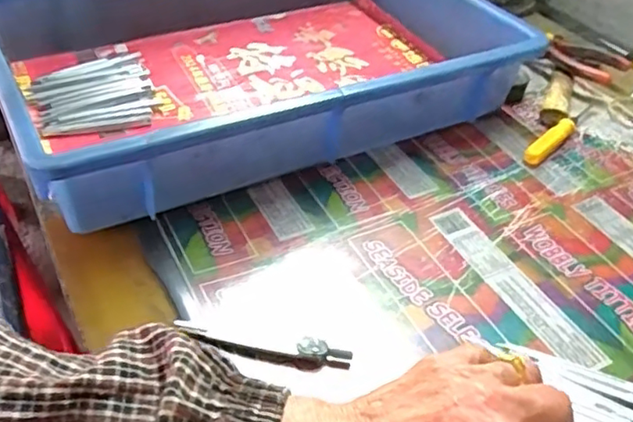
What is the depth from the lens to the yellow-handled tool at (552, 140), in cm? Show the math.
Opposite edges: (524, 163), (590, 107)
Physical span across the line of sight ≈ 7.7 cm
Span in pixels = sqrt((590 - 524)^2 + (163 - 107)^2) = 87 px
Focal length ≈ 600 px
Depth = focal length * physical span / span in pixels = 600 * 7.7 / 87 = 53.1 cm
